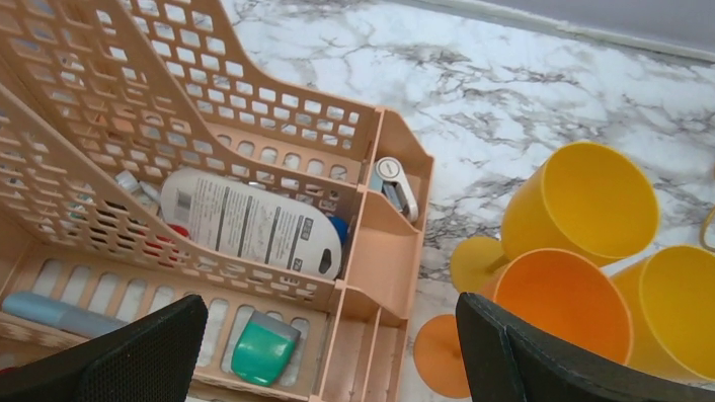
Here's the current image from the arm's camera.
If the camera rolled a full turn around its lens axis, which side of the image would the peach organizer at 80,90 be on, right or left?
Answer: left
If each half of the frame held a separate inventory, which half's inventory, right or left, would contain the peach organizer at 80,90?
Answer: left
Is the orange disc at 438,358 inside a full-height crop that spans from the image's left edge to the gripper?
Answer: no
